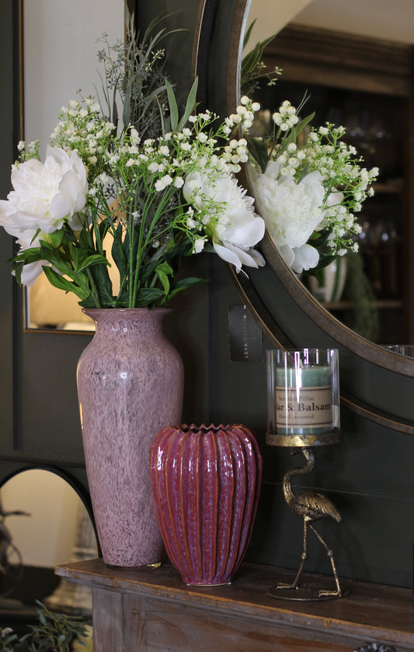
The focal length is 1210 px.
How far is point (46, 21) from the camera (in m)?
1.88
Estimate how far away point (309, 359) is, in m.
1.42
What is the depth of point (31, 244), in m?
1.53
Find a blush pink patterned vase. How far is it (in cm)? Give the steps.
Pixel: (126, 425)
Edge pixels: (123, 565), (130, 308)
Span in pixels = √((130 − 123)² + (565 − 308)²) = 257 px
Physical span ≈ 31.8 cm
Distance from the camera = focal length × physical span / span in pixels = 1210 × 31.8 / 257 = 149.7 cm
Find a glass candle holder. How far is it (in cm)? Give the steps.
Pixel: (303, 397)
Edge pixels: (302, 444), (304, 349)
Span in pixels = √((304 − 302)² + (444 − 349)²) = 95 px
Physical span ≈ 11.0 cm
Distance from the camera = focal length × physical span / span in pixels = 1210 × 11.0 / 95 = 140.1 cm
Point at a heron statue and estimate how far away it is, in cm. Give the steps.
Pixel: (310, 514)
Edge pixels: (300, 448), (321, 597)
Span in pixels = √((321 − 300)² + (597 − 448)²) = 150 px
Physical span ≈ 17.3 cm
Distance from the camera = focal length × physical span / span in pixels = 1210 × 17.3 / 150 = 139.6 cm
